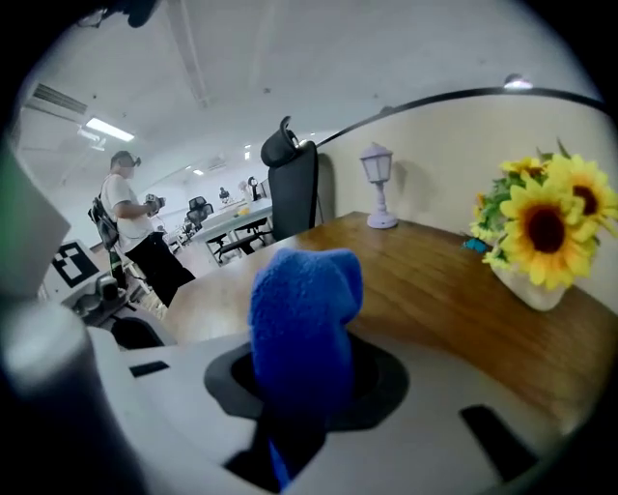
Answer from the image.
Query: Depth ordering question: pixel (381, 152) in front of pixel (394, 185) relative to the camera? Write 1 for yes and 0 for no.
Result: 1
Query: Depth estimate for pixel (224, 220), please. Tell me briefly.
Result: Pixel (224, 220) sits about 1.072 m away.
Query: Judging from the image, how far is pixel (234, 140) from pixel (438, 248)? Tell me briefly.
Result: Looks like 4.178 m.
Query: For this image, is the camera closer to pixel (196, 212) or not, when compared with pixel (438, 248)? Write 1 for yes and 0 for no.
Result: 0
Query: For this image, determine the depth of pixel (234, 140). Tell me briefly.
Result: 2.779 m or so.
